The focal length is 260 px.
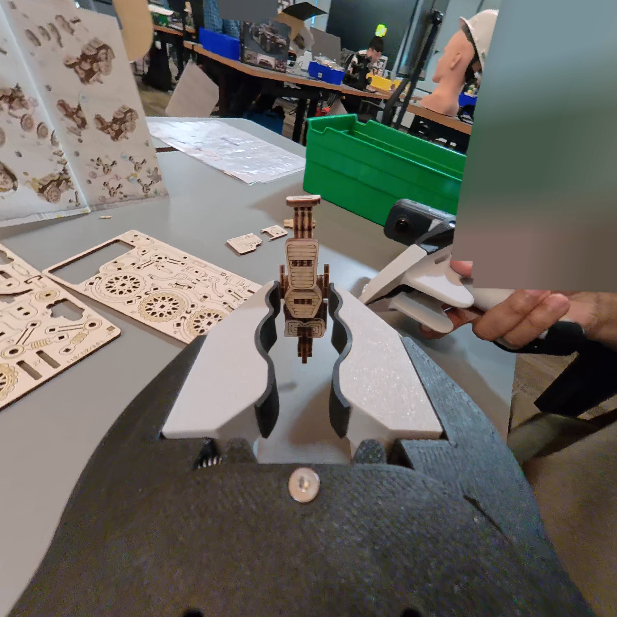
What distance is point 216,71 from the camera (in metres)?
2.03

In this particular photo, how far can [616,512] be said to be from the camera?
0.15 meters

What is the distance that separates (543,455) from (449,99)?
169.1cm

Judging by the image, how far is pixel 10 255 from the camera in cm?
21.2

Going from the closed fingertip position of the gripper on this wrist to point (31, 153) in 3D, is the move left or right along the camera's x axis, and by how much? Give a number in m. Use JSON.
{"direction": "left", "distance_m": 0.246}

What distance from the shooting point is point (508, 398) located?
0.769ft

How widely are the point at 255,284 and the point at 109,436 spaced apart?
0.668 feet

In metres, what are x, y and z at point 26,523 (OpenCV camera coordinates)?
(-0.127, 0.097, 0.117)

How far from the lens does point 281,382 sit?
194 mm

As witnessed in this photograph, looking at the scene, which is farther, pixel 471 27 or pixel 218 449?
pixel 471 27

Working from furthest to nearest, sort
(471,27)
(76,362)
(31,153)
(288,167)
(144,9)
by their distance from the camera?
(471,27), (288,167), (144,9), (31,153), (76,362)

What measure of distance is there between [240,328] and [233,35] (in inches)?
119.63

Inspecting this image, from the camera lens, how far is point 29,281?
200 mm

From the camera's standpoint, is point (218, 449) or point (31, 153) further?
point (31, 153)

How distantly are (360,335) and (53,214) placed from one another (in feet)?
1.06

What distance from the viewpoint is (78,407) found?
6.00 inches

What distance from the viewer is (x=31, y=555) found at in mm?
111

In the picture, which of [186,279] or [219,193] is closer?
[186,279]

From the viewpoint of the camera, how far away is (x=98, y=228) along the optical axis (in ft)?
0.86

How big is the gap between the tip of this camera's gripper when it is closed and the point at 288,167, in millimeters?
452

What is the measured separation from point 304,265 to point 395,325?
0.18 metres

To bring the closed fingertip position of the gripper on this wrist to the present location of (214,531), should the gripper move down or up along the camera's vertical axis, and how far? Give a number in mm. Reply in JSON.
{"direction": "down", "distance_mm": 52}

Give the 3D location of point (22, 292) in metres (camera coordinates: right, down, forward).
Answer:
(-0.214, -0.012, 0.193)

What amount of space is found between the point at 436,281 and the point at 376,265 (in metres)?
0.16

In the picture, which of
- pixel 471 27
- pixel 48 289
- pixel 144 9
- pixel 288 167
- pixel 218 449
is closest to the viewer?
pixel 218 449

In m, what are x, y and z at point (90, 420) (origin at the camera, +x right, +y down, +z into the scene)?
(-0.126, 0.065, 0.149)

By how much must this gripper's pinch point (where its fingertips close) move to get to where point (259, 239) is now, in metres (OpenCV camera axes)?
(-0.059, -0.069, 0.160)
